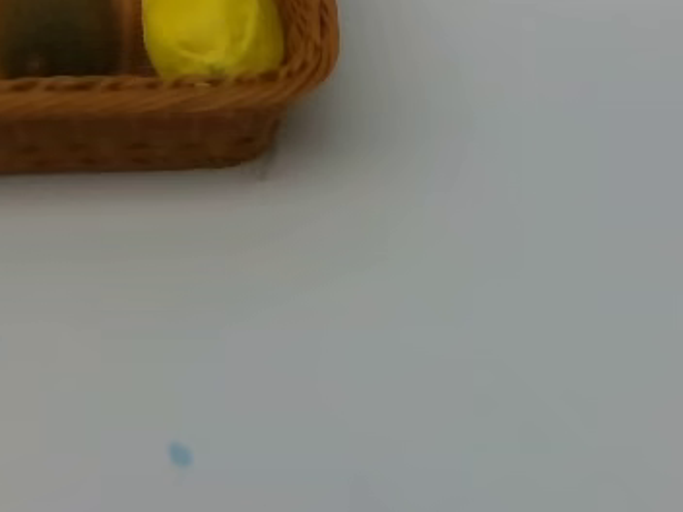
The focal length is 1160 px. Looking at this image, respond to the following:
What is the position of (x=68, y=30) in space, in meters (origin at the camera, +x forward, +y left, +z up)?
(0.480, 0.110, 0.091)

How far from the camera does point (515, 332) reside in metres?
0.438

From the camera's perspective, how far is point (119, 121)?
0.453m

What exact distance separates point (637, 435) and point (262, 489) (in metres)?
0.132

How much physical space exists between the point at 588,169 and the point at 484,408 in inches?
5.46

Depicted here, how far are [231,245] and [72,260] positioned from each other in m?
0.062

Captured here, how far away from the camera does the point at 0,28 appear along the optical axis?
0.483 meters

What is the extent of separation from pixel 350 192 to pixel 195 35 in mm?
90

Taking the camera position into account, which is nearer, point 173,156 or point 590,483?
point 590,483

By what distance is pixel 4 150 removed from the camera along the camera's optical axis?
18.38 inches

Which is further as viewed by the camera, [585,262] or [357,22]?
[357,22]

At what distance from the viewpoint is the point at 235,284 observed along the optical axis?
453 mm

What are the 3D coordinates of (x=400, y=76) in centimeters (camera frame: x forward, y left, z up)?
(54.5, -2.7, 8.3)

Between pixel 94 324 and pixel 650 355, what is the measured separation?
0.681 ft

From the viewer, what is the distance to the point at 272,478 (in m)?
0.392

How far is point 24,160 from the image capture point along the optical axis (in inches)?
18.80

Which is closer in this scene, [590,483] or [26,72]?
[590,483]

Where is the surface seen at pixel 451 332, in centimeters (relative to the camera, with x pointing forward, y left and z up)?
(43.8, -4.1, -2.9)

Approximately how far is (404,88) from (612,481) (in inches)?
8.69

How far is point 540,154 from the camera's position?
0.509 meters

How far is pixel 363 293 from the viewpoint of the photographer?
45.1cm
